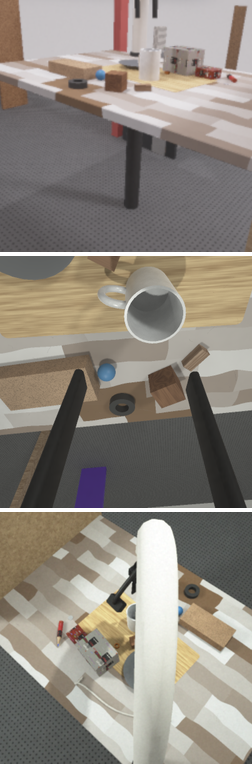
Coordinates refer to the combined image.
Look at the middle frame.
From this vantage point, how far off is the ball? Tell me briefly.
Approximately 359 mm.

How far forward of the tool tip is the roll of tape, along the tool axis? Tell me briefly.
It's 181 mm.

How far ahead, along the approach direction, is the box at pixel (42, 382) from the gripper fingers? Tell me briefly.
That'd be 146 mm.

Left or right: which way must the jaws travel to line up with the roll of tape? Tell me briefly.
Left, judging by the image.

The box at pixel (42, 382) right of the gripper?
No

